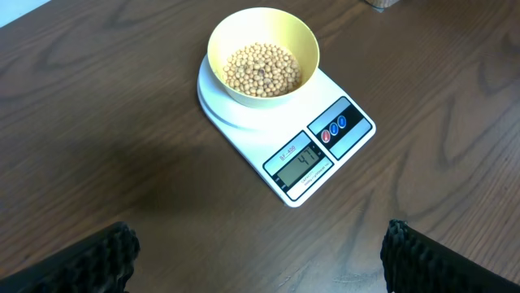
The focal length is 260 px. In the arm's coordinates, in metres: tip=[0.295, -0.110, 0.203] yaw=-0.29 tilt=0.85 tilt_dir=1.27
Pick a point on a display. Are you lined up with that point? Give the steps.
Display: pixel (304, 161)
Going straight down, the gripper lands at: (257, 250)
Gap right in the picture ≈ 0.052 m
Gap up in the picture ≈ 0.096 m
Picture right, in the arm's axes = (cos(yaw), sin(yaw)) = (cos(-0.29), sin(-0.29)) = (0.958, -0.286)
Picture up, in the arm's axes = (-sin(yaw), cos(yaw)) = (0.286, 0.958)
Move = gap right * picture right + gap up * picture up = 0.052 * (0.958, -0.286) + 0.096 * (0.286, 0.958) = (0.077, 0.077) m
Target = tip + move = (0.295, -0.110) + (0.077, 0.077) = (0.372, -0.033) m
Distance to move = sqrt(0.077^2 + 0.077^2) = 0.109 m
Lined up (within 0.02 m)? 0.109 >= 0.02, so no
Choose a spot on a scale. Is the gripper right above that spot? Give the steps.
Scale: pixel (296, 139)
Going straight down, the gripper lands at: (257, 250)
Gap right in the picture ≈ 0.044 m
Gap up in the picture ≈ 0.122 m
Picture right, in the arm's axes = (cos(yaw), sin(yaw)) = (cos(-0.29), sin(-0.29)) = (0.958, -0.286)
Picture up, in the arm's axes = (-sin(yaw), cos(yaw)) = (0.286, 0.958)
Move = gap right * picture right + gap up * picture up = 0.044 * (0.958, -0.286) + 0.122 * (0.286, 0.958) = (0.077, 0.104) m
Target = tip + move = (0.295, -0.110) + (0.077, 0.104) = (0.372, -0.006) m
Distance to move = sqrt(0.077^2 + 0.104^2) = 0.129 m
Lined up (within 0.02 m)? 0.129 >= 0.02, so no
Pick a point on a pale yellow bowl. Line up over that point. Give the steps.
Pale yellow bowl: pixel (261, 24)
Going straight down, the gripper lands at: (257, 250)
Gap right in the picture ≈ -0.001 m
Gap up in the picture ≈ 0.247 m
Picture right, in the arm's axes = (cos(yaw), sin(yaw)) = (cos(-0.29), sin(-0.29)) = (0.958, -0.286)
Picture up, in the arm's axes = (-sin(yaw), cos(yaw)) = (0.286, 0.958)
Move = gap right * picture right + gap up * picture up = -0.001 * (0.958, -0.286) + 0.247 * (0.286, 0.958) = (0.070, 0.237) m
Target = tip + move = (0.295, -0.110) + (0.070, 0.237) = (0.365, 0.127) m
Distance to move = sqrt(0.070^2 + 0.237^2) = 0.247 m
Lined up to begin with (within 0.02 m)? 0.247 >= 0.02, so no
